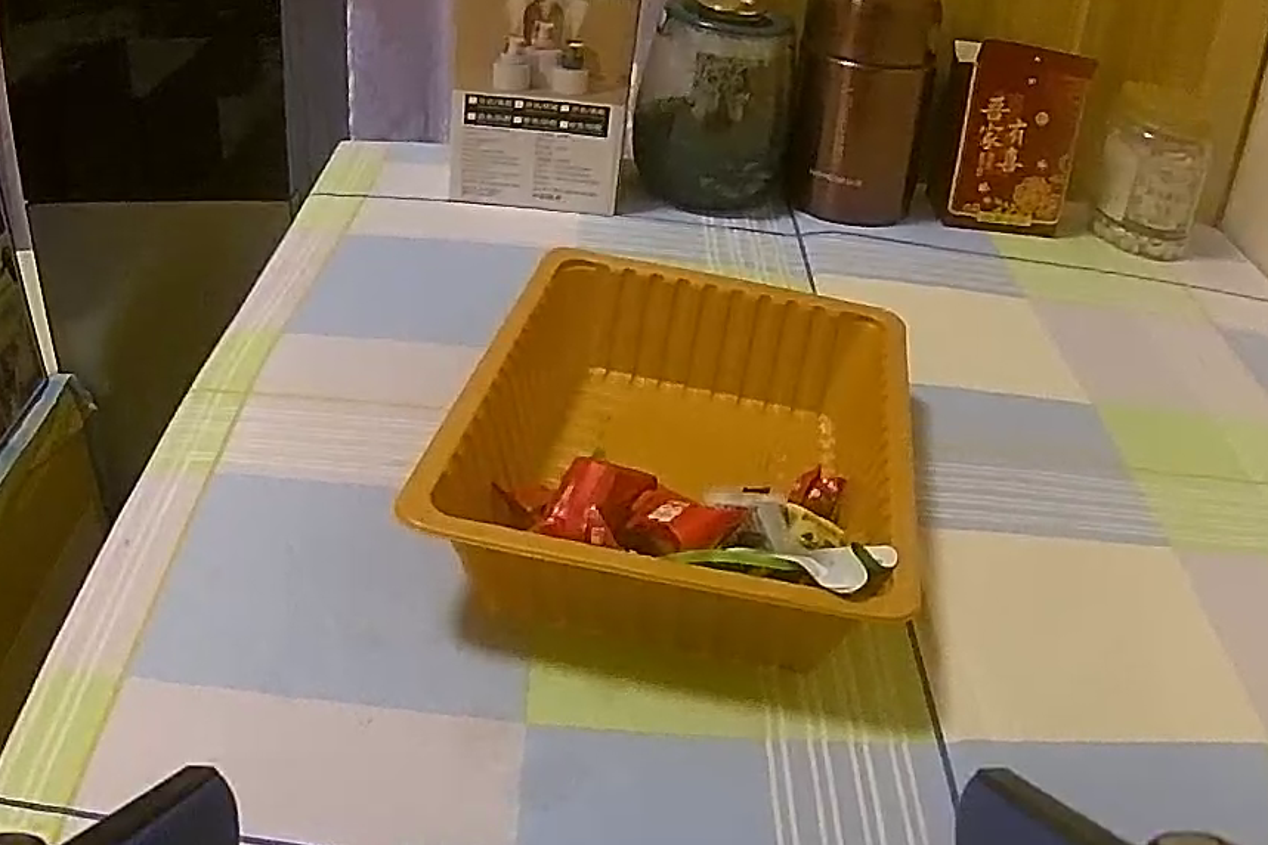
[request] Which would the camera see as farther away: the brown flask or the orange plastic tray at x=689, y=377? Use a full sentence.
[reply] For the brown flask versus the orange plastic tray at x=689, y=377, the deeper object is the brown flask.
